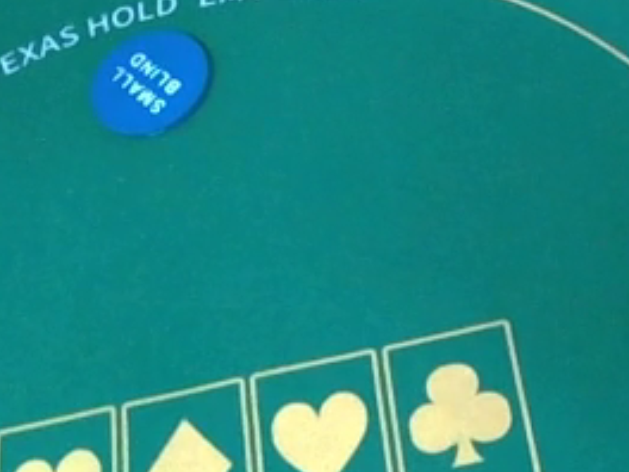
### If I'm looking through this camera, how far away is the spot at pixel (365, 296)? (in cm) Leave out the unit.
32.3

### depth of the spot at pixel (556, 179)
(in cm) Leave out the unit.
32.0

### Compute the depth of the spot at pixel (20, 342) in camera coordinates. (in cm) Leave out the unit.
35.5

